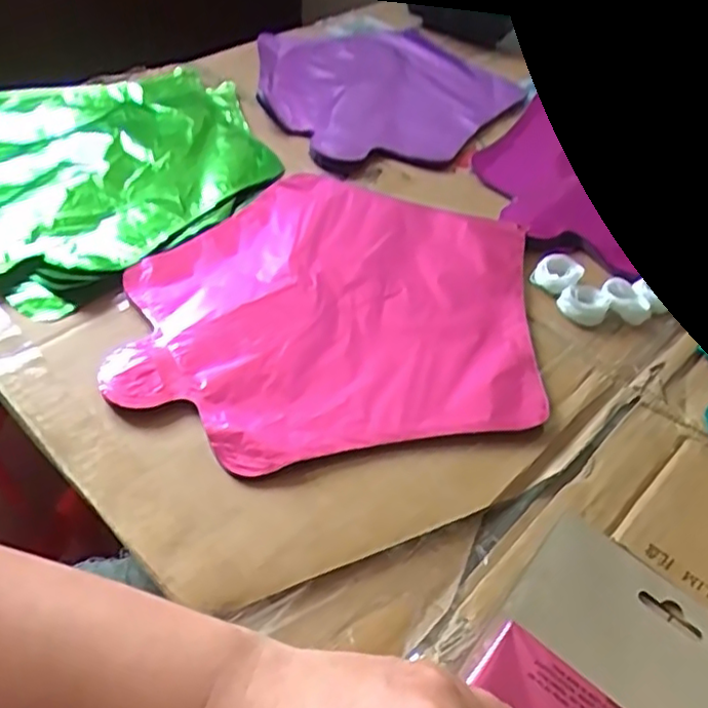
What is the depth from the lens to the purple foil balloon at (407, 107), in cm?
61.7
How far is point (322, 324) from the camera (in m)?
0.394
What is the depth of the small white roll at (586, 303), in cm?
41.1
